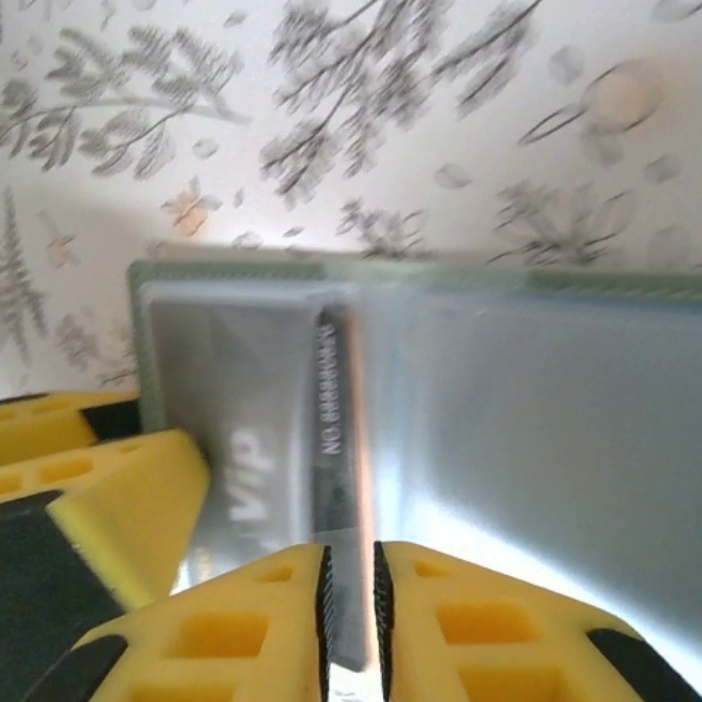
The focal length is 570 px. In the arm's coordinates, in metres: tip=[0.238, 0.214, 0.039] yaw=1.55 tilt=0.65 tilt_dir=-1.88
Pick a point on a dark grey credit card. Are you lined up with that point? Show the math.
Dark grey credit card: pixel (335, 424)
Where the gripper would land, going straight down: (430, 499)
Gap right in the picture ≈ -0.018 m
Gap up in the picture ≈ 0.015 m
Picture right, in the arm's axes = (cos(yaw), sin(yaw)) = (cos(1.55), sin(1.55)) = (0.021, 1.000)
Picture up, in the arm's axes = (-sin(yaw), cos(yaw)) = (-1.000, 0.021)
Move = gap right × picture right + gap up × picture up = -0.018 × (0.021, 1.000) + 0.015 × (-1.000, 0.021) = (-0.015, -0.018) m
New position = tip + move = (0.238, 0.214) + (-0.015, -0.018) = (0.223, 0.196) m
Length of the move = √((-0.015)² + (-0.018)²) = 0.023 m
Lined up (within 0.02 m)? 0.023 ≥ 0.02, so no
